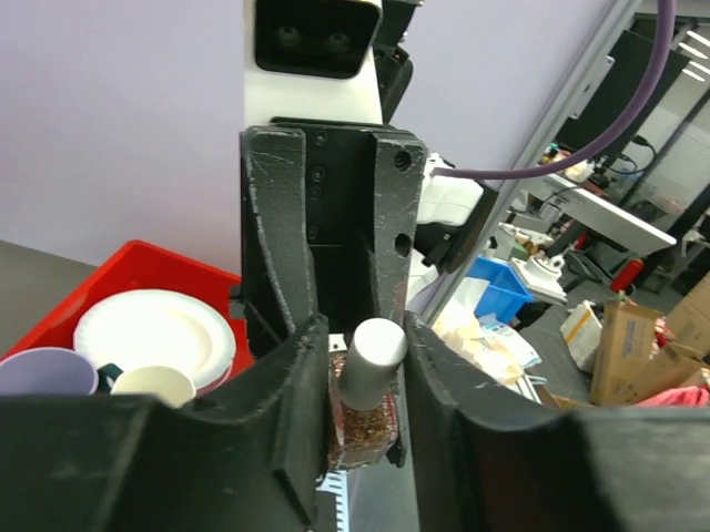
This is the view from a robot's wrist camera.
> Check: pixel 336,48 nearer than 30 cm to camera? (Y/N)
Y
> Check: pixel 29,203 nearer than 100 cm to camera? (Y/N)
Y
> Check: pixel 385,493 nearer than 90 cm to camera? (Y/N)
Y
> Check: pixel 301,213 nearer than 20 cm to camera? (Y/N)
Y
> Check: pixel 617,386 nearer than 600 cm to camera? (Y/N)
Y
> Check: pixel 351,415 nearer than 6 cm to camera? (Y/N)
N
